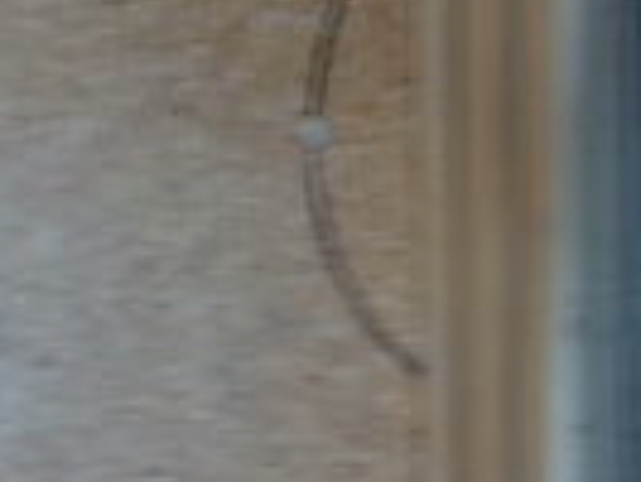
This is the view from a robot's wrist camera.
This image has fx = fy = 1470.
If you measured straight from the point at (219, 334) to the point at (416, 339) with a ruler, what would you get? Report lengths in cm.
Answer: around 4 centimetres
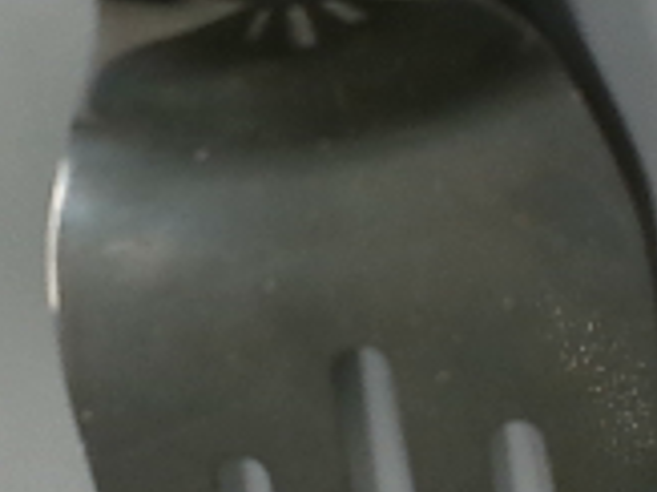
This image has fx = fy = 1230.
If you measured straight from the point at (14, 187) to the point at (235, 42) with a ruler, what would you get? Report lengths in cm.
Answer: around 2 centimetres
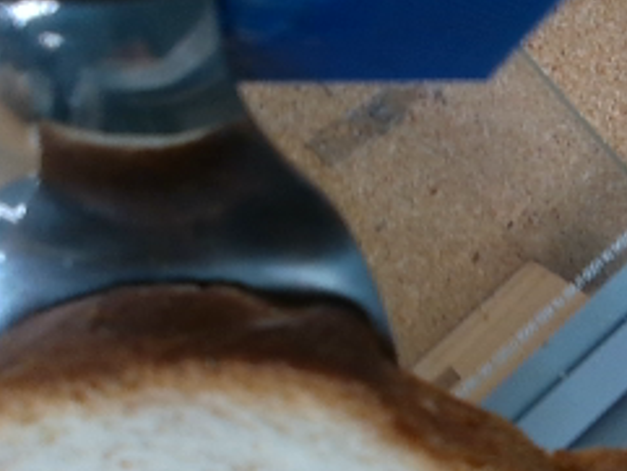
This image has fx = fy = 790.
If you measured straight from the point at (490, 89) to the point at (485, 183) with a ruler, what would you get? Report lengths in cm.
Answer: around 3 centimetres
